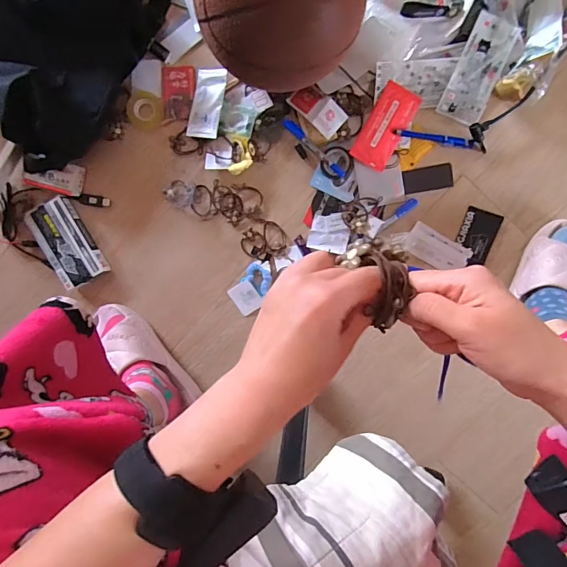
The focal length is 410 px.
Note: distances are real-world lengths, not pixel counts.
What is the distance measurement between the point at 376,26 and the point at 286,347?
606mm

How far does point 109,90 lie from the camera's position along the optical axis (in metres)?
0.66

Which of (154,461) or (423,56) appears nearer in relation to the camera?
(154,461)

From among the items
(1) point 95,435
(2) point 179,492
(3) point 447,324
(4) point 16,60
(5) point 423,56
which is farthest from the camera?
(5) point 423,56

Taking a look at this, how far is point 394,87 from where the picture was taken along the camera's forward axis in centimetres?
66.5

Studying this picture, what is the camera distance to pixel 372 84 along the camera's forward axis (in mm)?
664

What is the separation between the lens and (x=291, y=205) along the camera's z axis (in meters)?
0.70

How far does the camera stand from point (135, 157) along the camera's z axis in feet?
2.28

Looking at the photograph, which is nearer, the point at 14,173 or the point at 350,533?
the point at 350,533

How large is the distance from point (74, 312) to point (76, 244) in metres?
0.25

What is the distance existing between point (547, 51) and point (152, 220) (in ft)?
2.27

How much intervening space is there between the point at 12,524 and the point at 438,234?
2.215ft

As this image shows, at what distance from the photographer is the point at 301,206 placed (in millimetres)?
703

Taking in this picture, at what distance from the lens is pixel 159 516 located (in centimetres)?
22.3

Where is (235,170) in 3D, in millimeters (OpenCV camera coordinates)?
(-79, -188, 676)

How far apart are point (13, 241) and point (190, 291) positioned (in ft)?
1.06

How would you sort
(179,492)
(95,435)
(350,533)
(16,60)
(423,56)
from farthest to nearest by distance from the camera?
(423,56)
(16,60)
(350,533)
(95,435)
(179,492)

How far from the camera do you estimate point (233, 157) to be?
67.4cm

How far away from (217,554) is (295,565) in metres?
0.14

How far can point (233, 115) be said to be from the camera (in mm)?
676

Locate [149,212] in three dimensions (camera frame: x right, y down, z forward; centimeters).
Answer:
(-23.4, -12.5, 70.8)

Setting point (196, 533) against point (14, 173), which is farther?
point (14, 173)

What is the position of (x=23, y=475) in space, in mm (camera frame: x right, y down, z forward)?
(-171, 126, 268)
